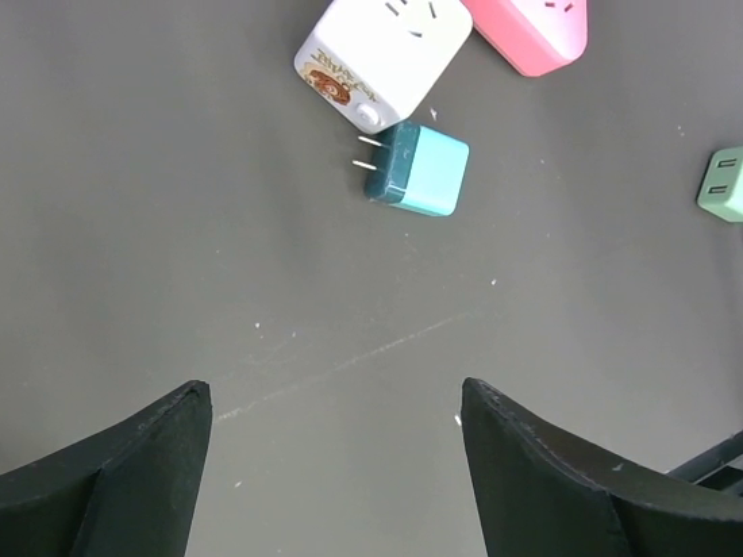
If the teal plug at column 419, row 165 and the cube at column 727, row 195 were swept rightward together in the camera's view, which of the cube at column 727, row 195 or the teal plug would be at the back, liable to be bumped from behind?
The teal plug.
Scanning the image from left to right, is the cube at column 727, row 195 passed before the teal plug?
No.
